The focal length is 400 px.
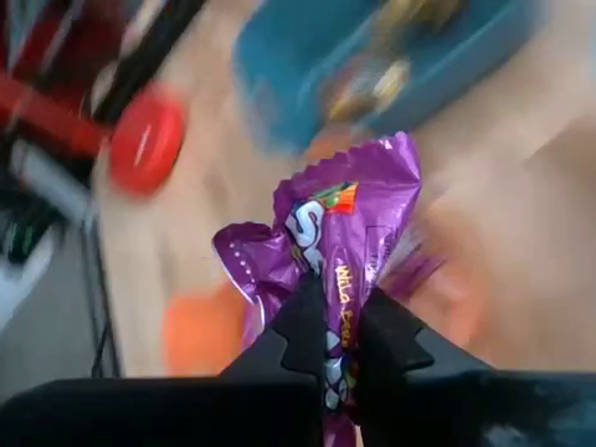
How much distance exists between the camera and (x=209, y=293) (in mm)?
399

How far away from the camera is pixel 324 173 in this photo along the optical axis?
0.110 m

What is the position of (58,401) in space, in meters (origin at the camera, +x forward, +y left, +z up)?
(0.033, 0.020, -0.015)

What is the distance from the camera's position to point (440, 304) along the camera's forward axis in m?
0.256

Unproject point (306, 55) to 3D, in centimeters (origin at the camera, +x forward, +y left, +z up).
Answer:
(36.2, -0.7, 15.2)

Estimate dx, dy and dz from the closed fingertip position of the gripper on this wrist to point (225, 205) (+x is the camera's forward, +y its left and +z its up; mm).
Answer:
(315, 87, 38)

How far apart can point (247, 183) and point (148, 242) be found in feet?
0.589

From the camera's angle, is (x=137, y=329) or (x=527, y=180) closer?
(x=527, y=180)

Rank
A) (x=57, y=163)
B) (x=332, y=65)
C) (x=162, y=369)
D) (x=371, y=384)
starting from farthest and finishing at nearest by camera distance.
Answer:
(x=57, y=163), (x=162, y=369), (x=332, y=65), (x=371, y=384)

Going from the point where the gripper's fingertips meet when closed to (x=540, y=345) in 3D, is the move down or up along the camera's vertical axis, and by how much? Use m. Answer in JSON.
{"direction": "down", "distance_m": 0.049}

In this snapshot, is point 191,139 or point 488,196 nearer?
point 488,196

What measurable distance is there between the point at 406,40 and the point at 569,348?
9.56 inches

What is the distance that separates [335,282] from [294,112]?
0.304 meters

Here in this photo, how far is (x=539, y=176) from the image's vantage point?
23.9 centimetres

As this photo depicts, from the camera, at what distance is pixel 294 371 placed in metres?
0.059

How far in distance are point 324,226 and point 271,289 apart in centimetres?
3.1

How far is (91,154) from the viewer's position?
671mm

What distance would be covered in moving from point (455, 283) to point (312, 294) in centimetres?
19.0

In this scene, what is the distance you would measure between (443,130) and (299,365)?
26.3 cm

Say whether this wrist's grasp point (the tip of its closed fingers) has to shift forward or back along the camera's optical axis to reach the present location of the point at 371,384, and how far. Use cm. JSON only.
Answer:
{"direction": "back", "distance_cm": 3.8}

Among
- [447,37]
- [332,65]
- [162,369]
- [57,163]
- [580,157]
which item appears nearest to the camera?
[580,157]

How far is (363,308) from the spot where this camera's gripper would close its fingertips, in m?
0.026

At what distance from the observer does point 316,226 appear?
0.099 meters

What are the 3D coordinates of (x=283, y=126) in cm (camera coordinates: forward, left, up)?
(35.9, 1.3, 8.7)

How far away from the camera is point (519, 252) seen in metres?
0.236

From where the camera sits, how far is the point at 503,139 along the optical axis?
258mm

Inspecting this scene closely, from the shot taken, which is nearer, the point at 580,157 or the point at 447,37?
the point at 580,157
